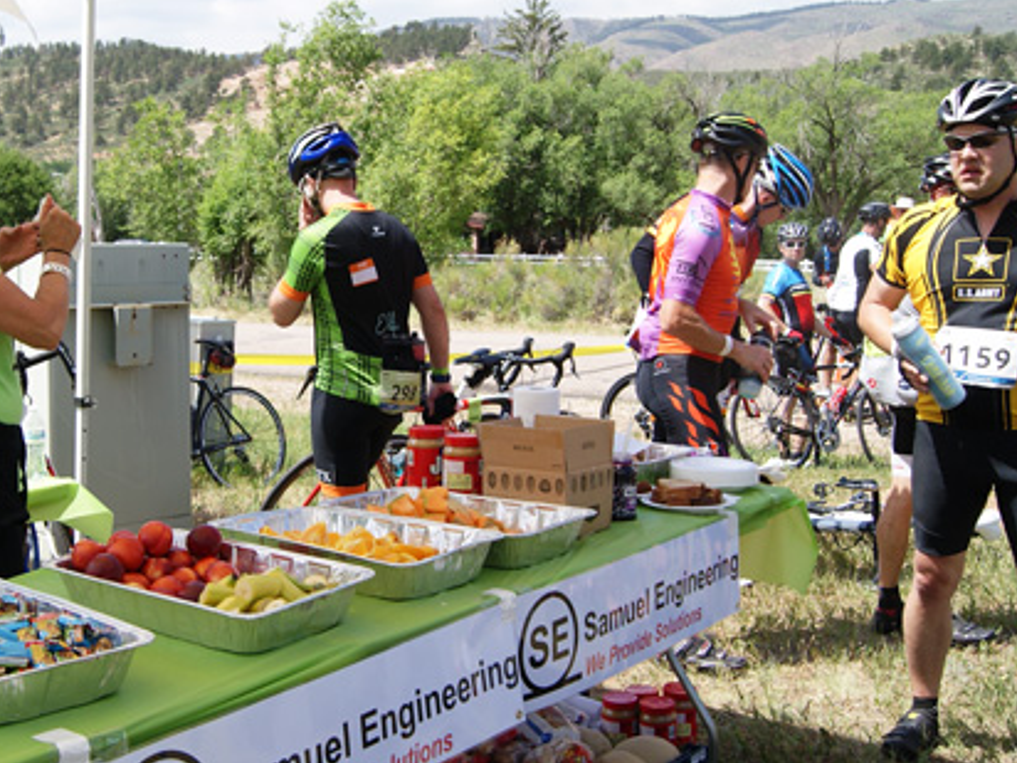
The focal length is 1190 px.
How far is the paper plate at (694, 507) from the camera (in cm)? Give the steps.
Edge pixels: (639, 504), (736, 504)
Actual span ≈ 27.6 cm
Apparent span = 736 - 639 = 97 px
Distance from the camera = focal length * actual span / apparent span = 1190 * 27.6 / 97 = 338.6 cm
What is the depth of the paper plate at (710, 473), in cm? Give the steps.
Edge pixels: (669, 466), (761, 478)
Actual span ≈ 28.3 cm
Apparent span = sqrt((761 - 669)^2 + (478 - 466)^2) = 93 px
Distance from the camera = focal length * actual span / apparent span = 1190 * 28.3 / 93 = 362.1 cm
